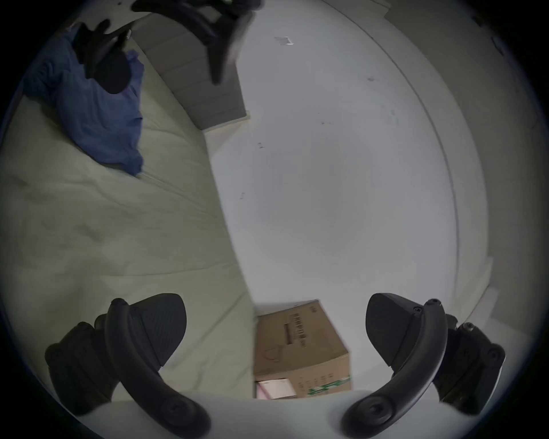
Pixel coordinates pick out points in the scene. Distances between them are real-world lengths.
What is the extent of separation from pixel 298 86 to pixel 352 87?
1.934 feet

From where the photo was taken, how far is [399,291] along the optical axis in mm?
1146

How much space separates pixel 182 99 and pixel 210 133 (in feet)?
1.496

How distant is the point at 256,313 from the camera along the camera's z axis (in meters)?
1.068

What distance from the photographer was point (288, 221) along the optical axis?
1141 millimetres

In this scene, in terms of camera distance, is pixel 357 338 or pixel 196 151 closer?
pixel 196 151

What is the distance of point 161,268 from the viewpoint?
1.013 ft

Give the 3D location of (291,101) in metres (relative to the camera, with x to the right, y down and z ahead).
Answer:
(0.147, -1.007, 1.135)

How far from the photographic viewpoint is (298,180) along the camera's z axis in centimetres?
114.0

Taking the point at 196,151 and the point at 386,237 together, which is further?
the point at 386,237

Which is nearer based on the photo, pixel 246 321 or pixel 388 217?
pixel 246 321

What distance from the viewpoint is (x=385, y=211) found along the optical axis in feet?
3.787

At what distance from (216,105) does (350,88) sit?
4.331ft

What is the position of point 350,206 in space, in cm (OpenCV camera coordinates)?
(58.3, -10.3, 114.9)

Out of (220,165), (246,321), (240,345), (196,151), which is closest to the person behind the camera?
(240,345)

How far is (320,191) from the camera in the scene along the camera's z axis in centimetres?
114.4

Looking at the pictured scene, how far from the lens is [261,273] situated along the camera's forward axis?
1.140 m

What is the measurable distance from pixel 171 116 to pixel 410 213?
1.840 metres

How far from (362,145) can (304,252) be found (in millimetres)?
1022

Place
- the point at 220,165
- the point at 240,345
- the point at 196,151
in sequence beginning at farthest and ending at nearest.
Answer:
the point at 220,165 → the point at 196,151 → the point at 240,345

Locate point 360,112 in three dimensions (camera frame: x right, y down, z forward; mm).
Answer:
(801, -1000, 1154)

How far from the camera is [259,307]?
1146 millimetres

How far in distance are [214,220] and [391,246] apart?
1.378 meters
